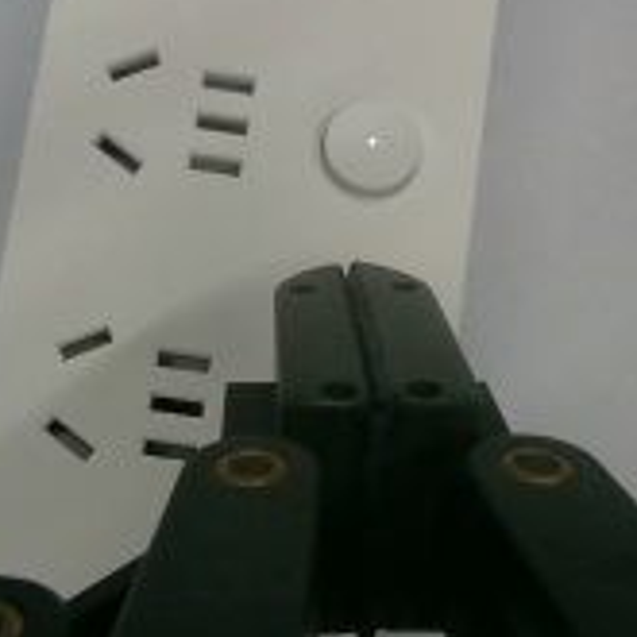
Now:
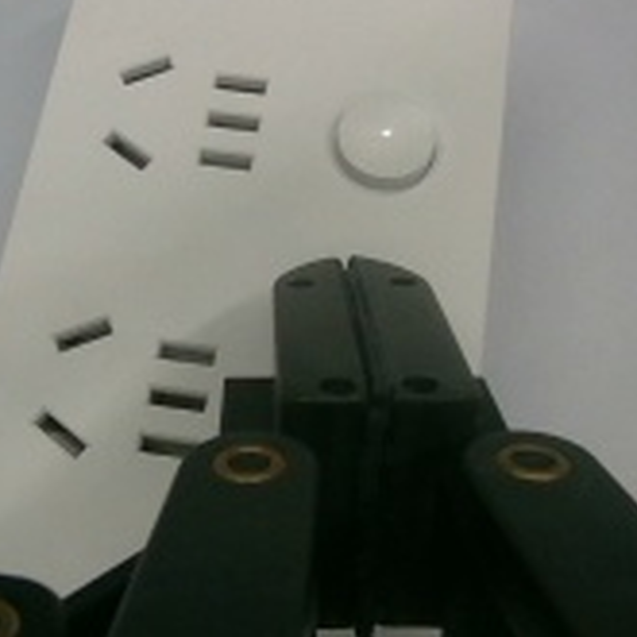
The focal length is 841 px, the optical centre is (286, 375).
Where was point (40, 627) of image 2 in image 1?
on the gripper
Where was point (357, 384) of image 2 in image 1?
on the gripper
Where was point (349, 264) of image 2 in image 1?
moved
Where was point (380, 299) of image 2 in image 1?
on the gripper
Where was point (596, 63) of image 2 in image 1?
out of view
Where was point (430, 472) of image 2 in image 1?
on the gripper
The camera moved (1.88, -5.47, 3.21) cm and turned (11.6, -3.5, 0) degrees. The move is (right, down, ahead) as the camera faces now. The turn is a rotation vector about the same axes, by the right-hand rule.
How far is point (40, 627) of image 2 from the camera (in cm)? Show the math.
In image 1: it moves with the camera, so can't triangulate
Depth ≈ 6.2 cm
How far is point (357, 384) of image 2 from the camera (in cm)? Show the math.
In image 1: it moves with the camera, so can't triangulate
Depth ≈ 8.4 cm
